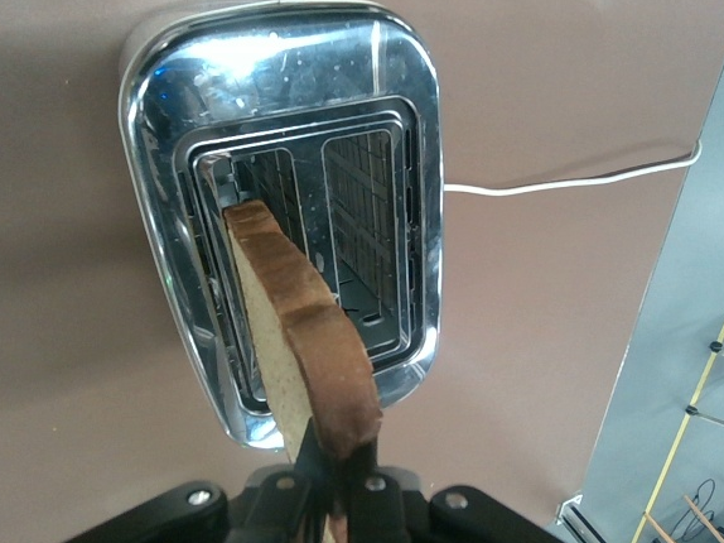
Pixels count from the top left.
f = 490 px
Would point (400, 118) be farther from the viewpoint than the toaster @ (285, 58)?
yes

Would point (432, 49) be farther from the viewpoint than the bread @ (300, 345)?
yes

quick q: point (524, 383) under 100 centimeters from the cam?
yes

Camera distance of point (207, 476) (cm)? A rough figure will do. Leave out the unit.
54

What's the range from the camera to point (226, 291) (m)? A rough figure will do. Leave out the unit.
0.25

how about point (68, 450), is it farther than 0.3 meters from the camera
yes

